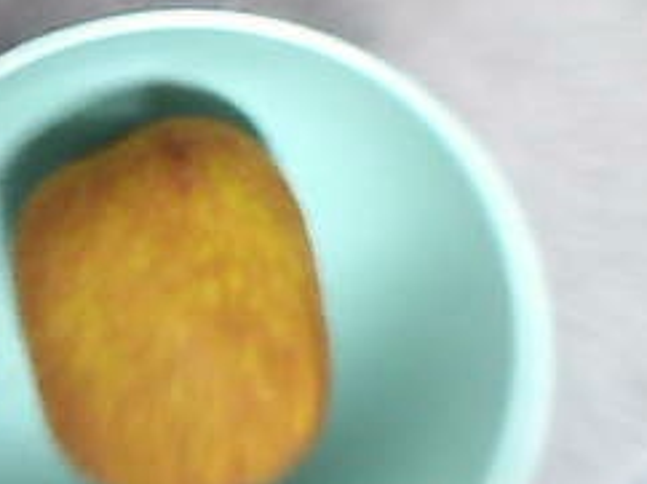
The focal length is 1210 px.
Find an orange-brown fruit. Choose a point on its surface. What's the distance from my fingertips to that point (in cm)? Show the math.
Where the fingertips would meet: pixel (329, 458), depth ≈ 12.3 cm
Orange-brown fruit: pixel (172, 314), depth ≈ 20.4 cm
Forward = object depth − fingertip depth = 20.4 − 12.3 = 8.1 cm
Right of the fingertips ≈ -2.6 cm
Down from the fingertips ≈ -0.5 cm
Straight-line distance = √(forward² + right² + down²) = √(8.1² + (-2.6)² + (-0.5)²) = 8.5 cm
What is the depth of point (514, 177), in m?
0.26
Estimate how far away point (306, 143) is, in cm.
22.7
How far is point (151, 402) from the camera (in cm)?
20.6
